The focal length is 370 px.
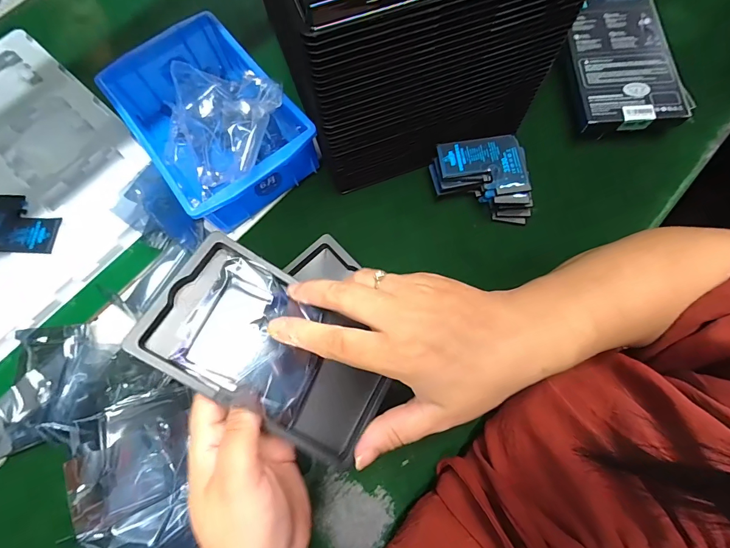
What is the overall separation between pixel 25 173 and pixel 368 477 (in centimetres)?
46.9

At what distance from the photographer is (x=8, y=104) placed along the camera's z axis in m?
0.431

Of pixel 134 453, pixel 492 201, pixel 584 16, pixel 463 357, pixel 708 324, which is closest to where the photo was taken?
pixel 463 357

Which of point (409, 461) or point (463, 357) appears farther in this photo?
point (409, 461)

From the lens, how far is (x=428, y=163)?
1.172 ft

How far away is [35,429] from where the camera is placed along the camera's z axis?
0.979ft

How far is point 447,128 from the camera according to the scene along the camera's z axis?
34.0cm

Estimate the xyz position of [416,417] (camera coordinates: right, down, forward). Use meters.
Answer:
(0.028, 0.078, 0.200)

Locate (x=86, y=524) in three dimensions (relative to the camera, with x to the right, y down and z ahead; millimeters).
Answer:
(-185, 166, 250)

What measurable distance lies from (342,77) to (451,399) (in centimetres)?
21.7

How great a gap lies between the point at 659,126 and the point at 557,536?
377 mm

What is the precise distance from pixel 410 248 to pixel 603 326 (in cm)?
19.1

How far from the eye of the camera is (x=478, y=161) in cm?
33.9

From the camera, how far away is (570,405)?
23.5 centimetres

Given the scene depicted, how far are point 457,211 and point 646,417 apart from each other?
8.59 inches

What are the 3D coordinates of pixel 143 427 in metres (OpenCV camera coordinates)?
(-0.178, 0.123, 0.300)

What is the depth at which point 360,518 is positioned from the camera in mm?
297

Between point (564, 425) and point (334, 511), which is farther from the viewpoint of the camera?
point (334, 511)

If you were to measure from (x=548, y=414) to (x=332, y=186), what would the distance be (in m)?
0.276

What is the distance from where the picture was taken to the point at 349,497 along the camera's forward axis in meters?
0.301

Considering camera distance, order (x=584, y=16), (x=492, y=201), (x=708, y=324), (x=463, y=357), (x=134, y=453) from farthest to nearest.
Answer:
(x=584, y=16), (x=492, y=201), (x=134, y=453), (x=708, y=324), (x=463, y=357)

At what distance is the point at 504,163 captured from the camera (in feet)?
1.103

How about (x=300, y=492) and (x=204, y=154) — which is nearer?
(x=300, y=492)
